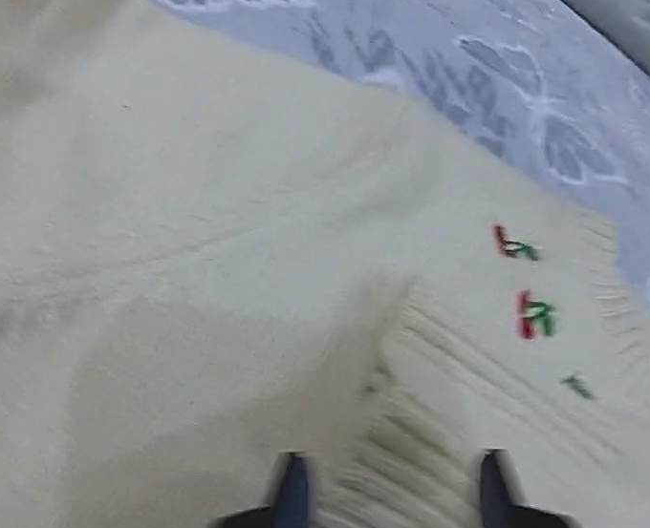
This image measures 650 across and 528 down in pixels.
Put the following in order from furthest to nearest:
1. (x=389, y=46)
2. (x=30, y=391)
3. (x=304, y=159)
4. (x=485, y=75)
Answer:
(x=485, y=75) > (x=389, y=46) > (x=304, y=159) > (x=30, y=391)

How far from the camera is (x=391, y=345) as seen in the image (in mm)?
167

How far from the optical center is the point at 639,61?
2.250 feet

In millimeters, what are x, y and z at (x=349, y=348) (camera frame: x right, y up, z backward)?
(7, -23, -161)

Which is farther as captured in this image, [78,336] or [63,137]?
[63,137]

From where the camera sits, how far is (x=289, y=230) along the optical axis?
176mm

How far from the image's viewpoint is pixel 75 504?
0.102 meters

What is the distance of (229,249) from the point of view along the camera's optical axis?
0.528 feet

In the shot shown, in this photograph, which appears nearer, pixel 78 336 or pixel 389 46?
pixel 78 336

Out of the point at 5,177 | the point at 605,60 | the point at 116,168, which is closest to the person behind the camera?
the point at 5,177

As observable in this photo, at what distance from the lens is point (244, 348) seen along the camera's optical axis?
0.478ft

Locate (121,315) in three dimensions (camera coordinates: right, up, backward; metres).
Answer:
(-0.048, -0.011, -0.133)

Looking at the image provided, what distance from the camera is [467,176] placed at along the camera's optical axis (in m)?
0.241

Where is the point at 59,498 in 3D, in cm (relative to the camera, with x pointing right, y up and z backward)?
(-5.4, -4.5, -10.1)

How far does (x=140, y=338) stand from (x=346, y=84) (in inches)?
5.69

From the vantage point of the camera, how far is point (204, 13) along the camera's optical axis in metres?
0.243

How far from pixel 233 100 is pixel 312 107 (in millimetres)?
31

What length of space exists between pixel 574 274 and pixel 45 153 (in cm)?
20.8

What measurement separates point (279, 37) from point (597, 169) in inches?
9.23

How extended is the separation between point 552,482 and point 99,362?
0.135m

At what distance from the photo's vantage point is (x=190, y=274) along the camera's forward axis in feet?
0.492

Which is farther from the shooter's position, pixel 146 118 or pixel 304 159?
pixel 304 159

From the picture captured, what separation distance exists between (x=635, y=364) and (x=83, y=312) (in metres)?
0.216
